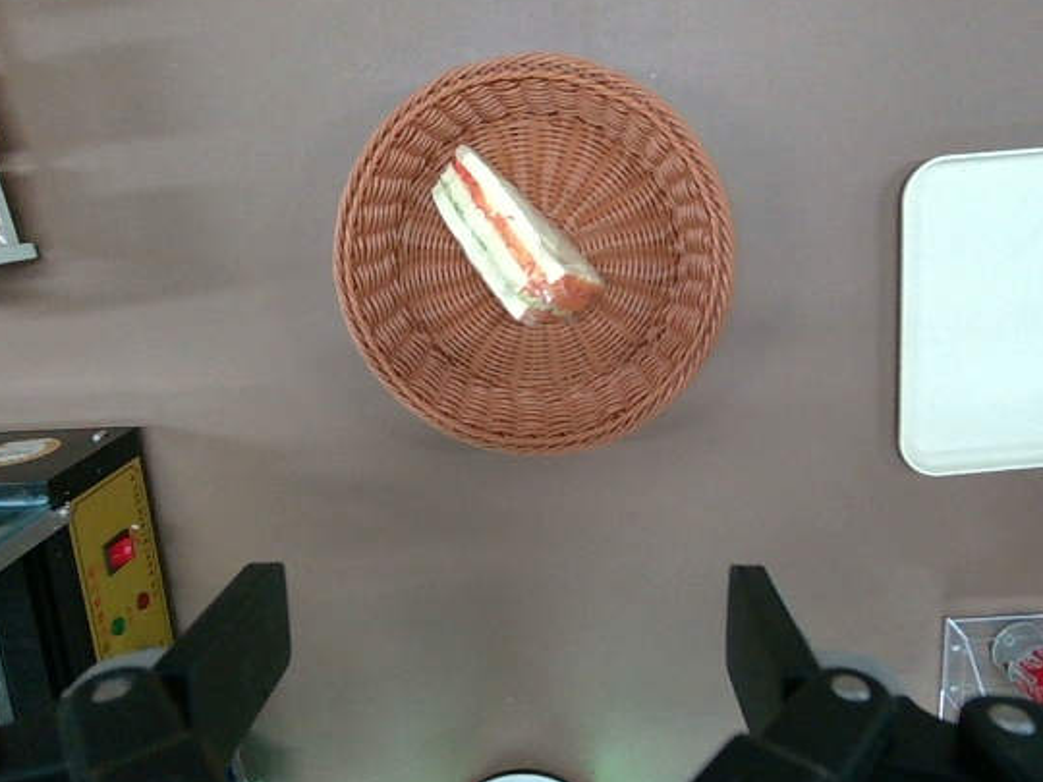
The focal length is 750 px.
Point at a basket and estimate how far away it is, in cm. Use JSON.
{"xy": [391, 250], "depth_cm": 58.3}
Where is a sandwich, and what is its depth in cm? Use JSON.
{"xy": [508, 238], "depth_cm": 49.4}
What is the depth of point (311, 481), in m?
0.645
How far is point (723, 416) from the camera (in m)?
0.631
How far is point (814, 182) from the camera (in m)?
0.590
